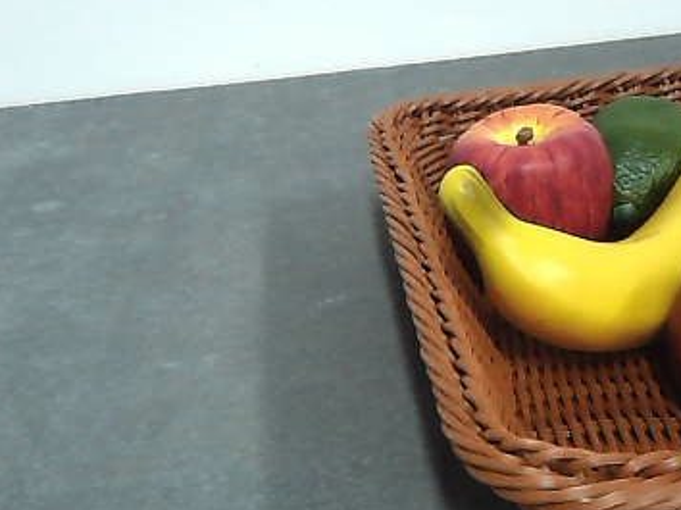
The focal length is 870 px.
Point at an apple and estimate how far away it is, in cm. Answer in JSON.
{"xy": [545, 160], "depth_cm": 33.6}
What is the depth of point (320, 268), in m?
0.432
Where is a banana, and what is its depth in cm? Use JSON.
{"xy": [587, 295], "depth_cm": 29.8}
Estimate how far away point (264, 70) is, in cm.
70.0
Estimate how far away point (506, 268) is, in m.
0.295
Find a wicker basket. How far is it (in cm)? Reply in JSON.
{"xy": [631, 482], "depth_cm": 20.5}
